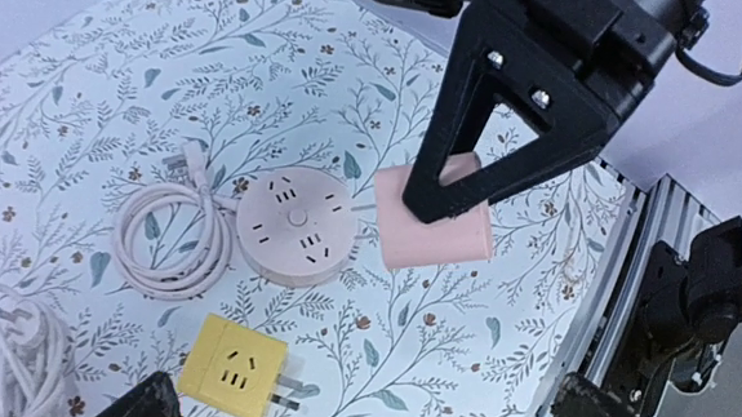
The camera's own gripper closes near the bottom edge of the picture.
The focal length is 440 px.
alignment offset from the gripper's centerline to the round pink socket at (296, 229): Left: 5.7 centimetres, down: 9.6 centimetres
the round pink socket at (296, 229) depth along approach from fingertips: 23.8 centimetres
